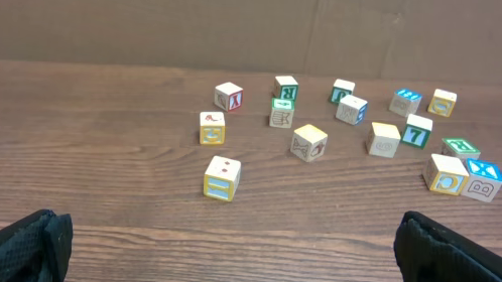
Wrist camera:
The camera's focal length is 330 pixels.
Someone faces the lens and wants the small wooden cube at (310, 138). Starting from the picture-face cube at (445, 172), which way should they reach, their right or left?
Answer: right
From the camera's view, to which side is the gripper displaced from the picture-face cube at (445, 172), right or left?
Answer: left
